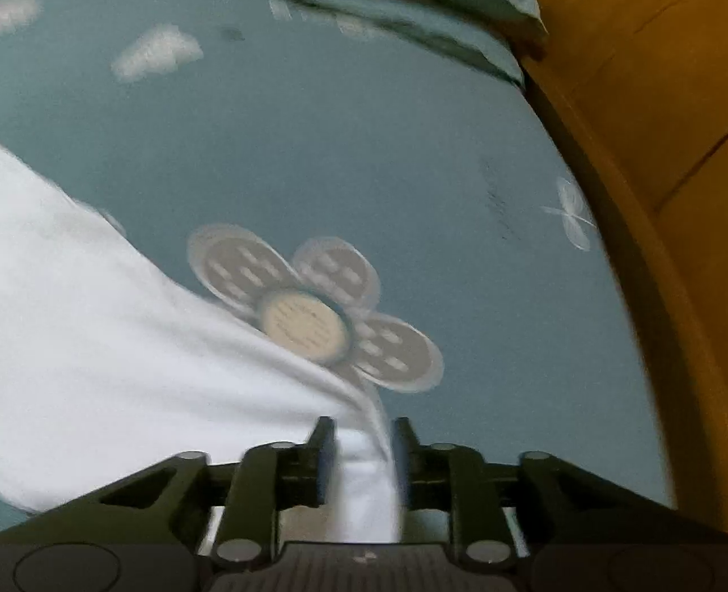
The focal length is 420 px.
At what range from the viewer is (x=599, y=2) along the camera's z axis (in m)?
0.521

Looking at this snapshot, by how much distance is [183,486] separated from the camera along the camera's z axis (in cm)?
7.7

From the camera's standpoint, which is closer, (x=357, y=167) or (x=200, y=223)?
(x=200, y=223)

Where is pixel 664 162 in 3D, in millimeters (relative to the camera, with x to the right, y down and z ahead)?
(332, -157, 368)

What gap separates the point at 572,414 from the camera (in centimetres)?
26.2

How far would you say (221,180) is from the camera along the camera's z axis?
0.284 meters

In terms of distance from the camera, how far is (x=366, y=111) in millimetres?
410

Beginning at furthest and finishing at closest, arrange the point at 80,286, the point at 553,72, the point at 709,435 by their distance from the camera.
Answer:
the point at 553,72 → the point at 709,435 → the point at 80,286

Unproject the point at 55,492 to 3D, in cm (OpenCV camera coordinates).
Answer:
(-12.3, 7.4, 12.1)

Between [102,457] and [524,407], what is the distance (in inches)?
9.39

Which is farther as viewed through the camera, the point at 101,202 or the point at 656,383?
the point at 656,383

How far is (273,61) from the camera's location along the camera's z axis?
1.376 ft

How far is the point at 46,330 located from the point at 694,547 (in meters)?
0.252

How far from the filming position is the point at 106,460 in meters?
0.135

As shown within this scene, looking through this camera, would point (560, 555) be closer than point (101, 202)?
Yes

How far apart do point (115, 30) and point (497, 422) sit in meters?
0.582

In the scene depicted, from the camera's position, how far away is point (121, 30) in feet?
1.269

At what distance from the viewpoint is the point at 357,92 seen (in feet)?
1.416

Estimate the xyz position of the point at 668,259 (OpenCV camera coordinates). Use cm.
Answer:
(29.6, -4.2, 33.5)

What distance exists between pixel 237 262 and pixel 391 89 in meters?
0.331

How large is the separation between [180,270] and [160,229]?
0.037 m

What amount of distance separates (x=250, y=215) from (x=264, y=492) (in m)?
0.226

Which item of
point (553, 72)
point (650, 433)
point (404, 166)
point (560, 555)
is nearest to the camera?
point (560, 555)
